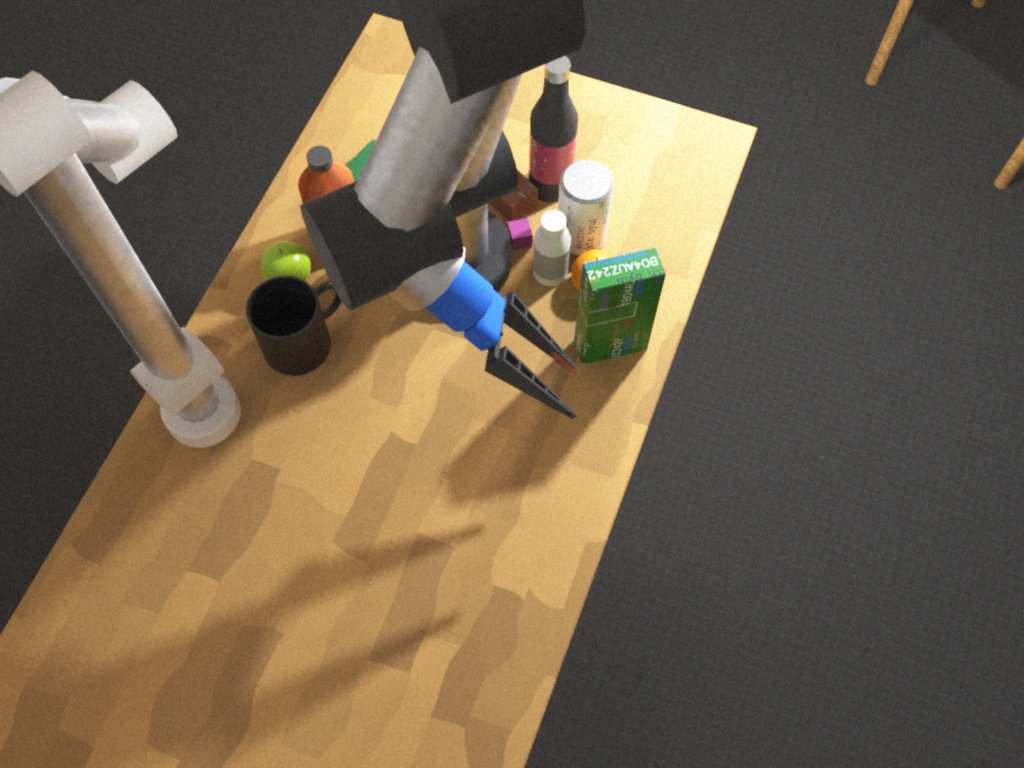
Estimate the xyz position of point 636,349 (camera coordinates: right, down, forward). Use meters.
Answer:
(0.154, -0.043, 1.332)

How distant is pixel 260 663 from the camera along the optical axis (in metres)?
1.171

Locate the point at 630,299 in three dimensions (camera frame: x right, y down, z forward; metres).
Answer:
(0.134, -0.095, 1.212)

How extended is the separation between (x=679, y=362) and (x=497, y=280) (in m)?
0.894

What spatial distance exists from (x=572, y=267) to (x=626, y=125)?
270mm

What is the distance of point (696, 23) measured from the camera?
2566 millimetres

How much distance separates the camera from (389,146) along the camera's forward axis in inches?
36.76

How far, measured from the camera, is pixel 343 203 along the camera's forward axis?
97.1 centimetres

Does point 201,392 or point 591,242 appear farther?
point 591,242

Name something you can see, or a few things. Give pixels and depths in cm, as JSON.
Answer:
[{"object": "box", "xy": [618, 305], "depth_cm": 121.7}, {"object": "bottle", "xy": [552, 131], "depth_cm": 131.2}]

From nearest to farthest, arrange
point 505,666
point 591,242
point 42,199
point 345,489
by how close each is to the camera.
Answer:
point 42,199 < point 505,666 < point 345,489 < point 591,242

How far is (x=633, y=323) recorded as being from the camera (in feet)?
4.156

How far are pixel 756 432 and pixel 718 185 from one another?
2.513 ft

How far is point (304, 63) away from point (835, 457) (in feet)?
4.879

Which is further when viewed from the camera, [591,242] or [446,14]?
[591,242]

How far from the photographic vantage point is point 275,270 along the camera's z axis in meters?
1.333

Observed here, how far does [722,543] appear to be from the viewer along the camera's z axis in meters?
1.999

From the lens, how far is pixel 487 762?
3.695ft
